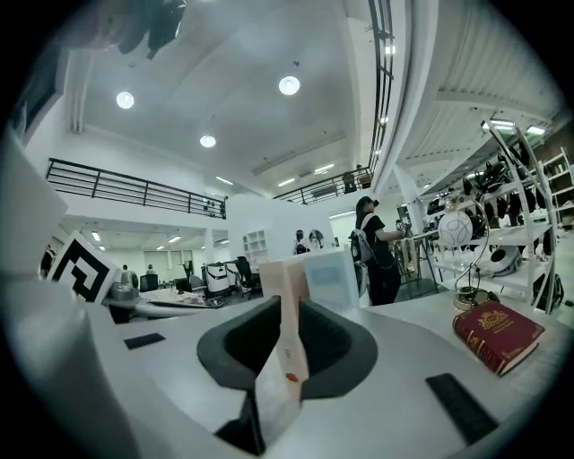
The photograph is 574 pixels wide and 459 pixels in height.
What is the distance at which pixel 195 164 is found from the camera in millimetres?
4430

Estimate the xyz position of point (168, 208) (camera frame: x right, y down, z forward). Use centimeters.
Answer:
(-365.8, -68.6, 323.2)

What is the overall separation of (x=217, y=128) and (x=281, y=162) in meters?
3.660

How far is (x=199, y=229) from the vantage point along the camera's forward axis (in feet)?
13.781

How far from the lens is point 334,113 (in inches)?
167.57

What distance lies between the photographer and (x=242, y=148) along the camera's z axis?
213.58 inches

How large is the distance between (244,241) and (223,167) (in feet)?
13.511

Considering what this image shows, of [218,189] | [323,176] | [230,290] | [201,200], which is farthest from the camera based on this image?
[323,176]

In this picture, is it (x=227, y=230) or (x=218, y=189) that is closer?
(x=227, y=230)

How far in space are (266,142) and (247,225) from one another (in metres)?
3.943

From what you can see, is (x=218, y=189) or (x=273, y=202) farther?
(x=218, y=189)

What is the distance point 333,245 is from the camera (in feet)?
11.720

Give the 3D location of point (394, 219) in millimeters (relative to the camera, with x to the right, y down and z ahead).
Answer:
(4436, -511, 4898)

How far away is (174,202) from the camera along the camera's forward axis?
3.590 metres

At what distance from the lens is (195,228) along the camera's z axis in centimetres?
406.6

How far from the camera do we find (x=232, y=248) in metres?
4.768

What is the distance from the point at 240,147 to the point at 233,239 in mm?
4161
